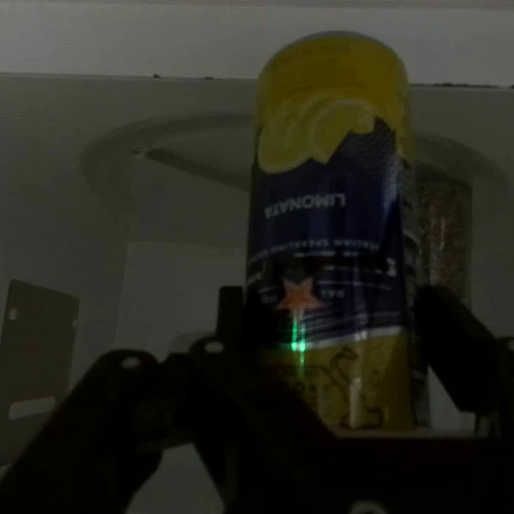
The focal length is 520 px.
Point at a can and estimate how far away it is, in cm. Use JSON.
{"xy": [333, 207], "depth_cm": 14.9}
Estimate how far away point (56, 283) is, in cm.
40.4
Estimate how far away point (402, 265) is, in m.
0.15
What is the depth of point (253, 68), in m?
0.21
